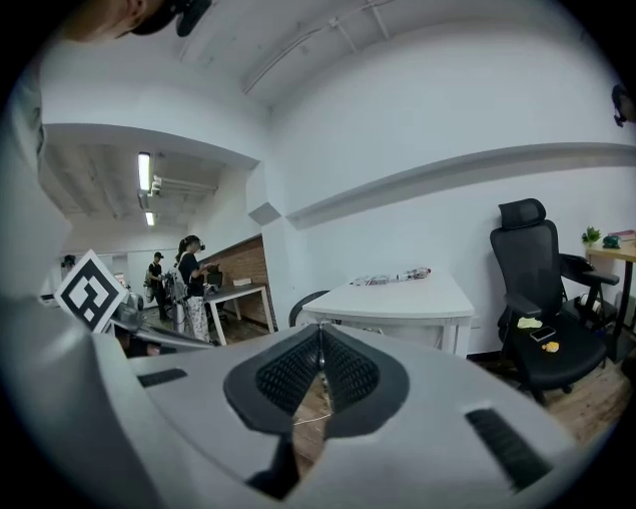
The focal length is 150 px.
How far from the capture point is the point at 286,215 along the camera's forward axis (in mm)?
1498

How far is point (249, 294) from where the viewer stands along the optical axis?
7.803 feet

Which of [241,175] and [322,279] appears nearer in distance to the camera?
[322,279]

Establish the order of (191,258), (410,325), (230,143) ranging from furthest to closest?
(191,258), (230,143), (410,325)

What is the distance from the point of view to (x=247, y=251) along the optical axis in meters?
2.377

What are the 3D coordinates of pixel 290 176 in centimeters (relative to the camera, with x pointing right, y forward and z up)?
(-27.6, 142.0, 79.1)

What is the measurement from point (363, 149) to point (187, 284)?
2.316 meters

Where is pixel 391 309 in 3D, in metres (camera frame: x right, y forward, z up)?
(0.306, 0.578, -0.230)

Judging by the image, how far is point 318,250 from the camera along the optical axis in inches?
58.90

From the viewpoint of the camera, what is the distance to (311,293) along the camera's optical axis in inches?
62.09

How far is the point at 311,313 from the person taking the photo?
83.3cm

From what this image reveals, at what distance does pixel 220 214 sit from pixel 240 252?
99.8 cm

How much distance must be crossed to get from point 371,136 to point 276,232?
124.1 centimetres

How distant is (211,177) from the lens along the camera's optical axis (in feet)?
9.403

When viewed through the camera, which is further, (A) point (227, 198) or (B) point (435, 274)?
(A) point (227, 198)

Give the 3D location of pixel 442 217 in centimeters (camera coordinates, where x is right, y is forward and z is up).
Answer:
(85.6, 84.9, 24.9)

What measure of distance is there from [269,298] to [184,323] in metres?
1.319

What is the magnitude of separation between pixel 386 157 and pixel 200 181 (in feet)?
12.412

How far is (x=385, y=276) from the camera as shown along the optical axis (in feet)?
3.531

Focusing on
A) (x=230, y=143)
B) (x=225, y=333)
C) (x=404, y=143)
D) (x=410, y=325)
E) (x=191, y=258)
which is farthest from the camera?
(x=225, y=333)

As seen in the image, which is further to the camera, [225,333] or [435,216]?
[225,333]

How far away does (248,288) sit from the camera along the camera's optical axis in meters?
2.015

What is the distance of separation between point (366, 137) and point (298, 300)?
61.43 inches
